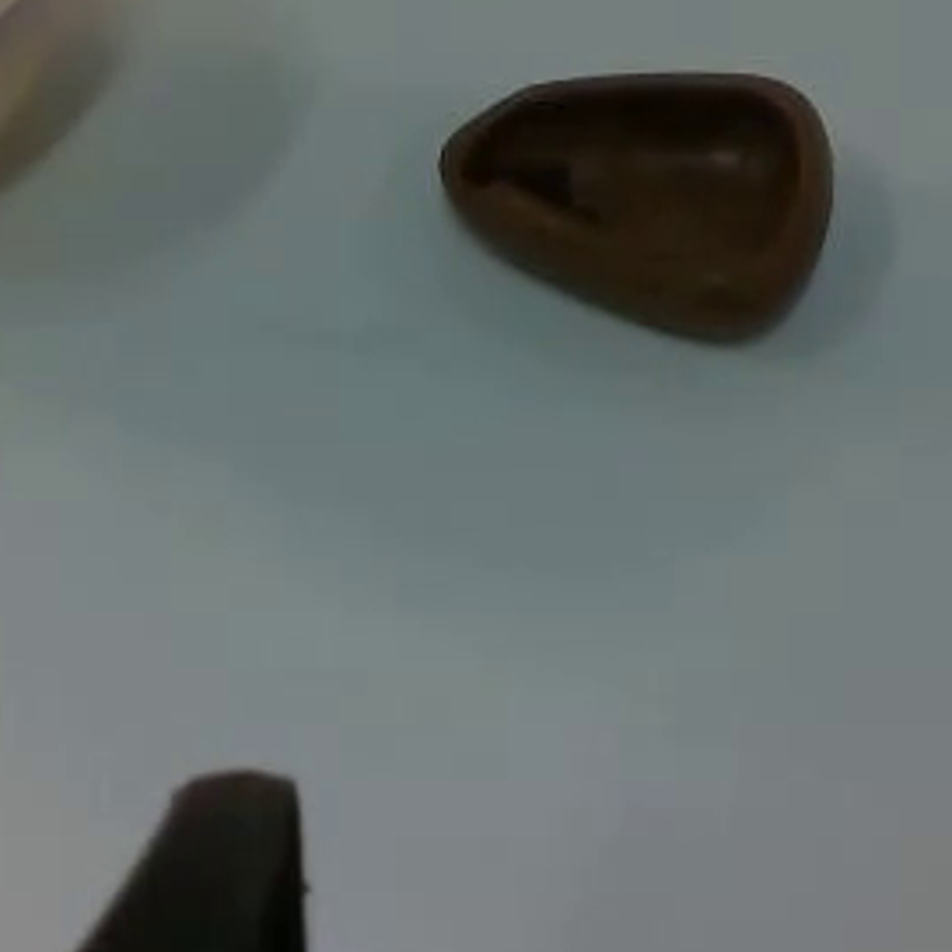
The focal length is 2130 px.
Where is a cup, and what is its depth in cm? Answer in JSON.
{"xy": [638, 197], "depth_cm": 52.3}
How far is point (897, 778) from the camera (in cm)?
42.6
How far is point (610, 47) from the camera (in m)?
0.573
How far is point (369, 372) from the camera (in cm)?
50.1
